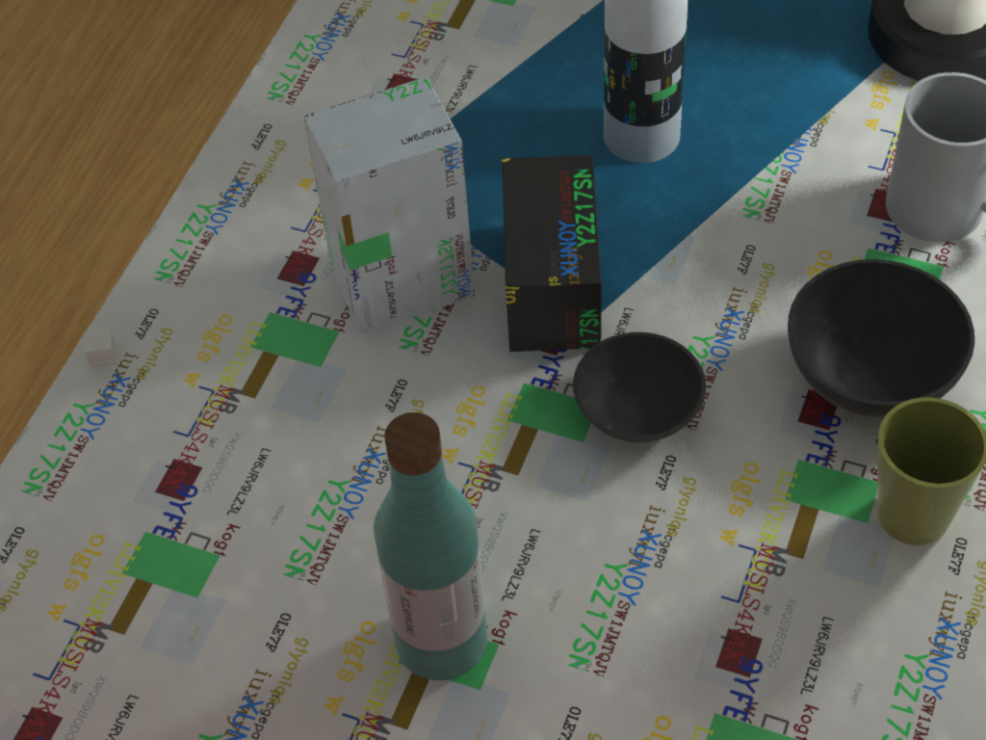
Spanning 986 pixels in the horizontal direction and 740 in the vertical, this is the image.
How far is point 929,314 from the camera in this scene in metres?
1.250

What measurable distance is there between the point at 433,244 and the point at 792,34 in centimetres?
40.3

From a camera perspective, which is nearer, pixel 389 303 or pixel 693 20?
pixel 389 303

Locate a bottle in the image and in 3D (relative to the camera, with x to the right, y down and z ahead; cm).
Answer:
(428, 556), at (-3.6, 10.6, 100.9)

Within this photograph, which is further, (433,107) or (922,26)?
(922,26)

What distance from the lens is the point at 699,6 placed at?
1.484 meters

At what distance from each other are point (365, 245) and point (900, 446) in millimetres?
383

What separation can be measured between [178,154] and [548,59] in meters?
1.159

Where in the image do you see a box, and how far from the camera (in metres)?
[551,253], 1.233 metres

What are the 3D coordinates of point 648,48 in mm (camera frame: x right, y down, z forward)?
(112, -232, 1285)

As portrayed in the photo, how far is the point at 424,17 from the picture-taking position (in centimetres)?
149.0

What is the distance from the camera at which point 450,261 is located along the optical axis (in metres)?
1.268

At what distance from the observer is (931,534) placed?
1.155 meters

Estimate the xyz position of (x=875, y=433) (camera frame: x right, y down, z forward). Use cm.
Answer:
(26.3, 4.3, 122.3)

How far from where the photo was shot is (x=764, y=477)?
3.954ft

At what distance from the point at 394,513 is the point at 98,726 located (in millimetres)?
267

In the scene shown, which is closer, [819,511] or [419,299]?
[819,511]

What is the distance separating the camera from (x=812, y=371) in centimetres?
119.4

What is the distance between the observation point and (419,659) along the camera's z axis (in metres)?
1.108
